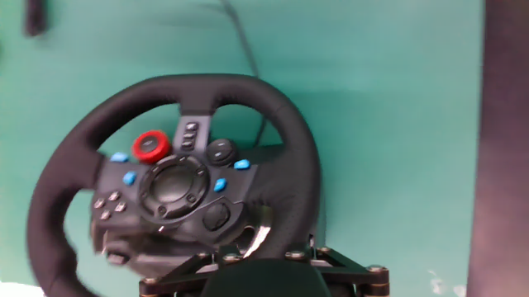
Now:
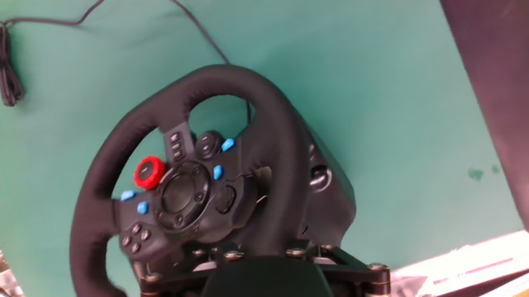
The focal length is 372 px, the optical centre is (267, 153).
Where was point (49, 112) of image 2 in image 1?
[63, 57]
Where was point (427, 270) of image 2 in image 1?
out of view
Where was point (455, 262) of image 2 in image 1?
out of view
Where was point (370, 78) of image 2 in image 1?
[377, 155]
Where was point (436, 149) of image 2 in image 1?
[409, 245]
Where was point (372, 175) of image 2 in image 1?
[340, 241]
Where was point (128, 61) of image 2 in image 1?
[155, 40]
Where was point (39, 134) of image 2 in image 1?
[46, 73]
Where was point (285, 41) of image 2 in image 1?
[311, 86]
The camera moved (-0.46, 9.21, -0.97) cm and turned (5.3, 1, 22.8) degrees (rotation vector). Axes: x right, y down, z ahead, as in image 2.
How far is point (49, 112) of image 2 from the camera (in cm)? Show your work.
Match in image 1: (63, 57)
Lens distortion: small
Without the rotation = (63, 57) rotated by (-5.3, -1, -22.8) degrees = (42, 178)
Disparity in y = 178 - 112 = 66 px
Pixels from centre = 178 - 153 = 25 px
Depth = (focal length * move down - pixels from centre * move ahead) / disparity = (372 * 9.21 - 25 * (-0.97)) / 66 = (3426.12 - (-24.25)) / 66 = 3450.37 / 66 = 52.3 cm
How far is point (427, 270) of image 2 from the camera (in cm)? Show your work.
Match in image 1: out of view, so can't triangulate
Depth: about 54.0 cm
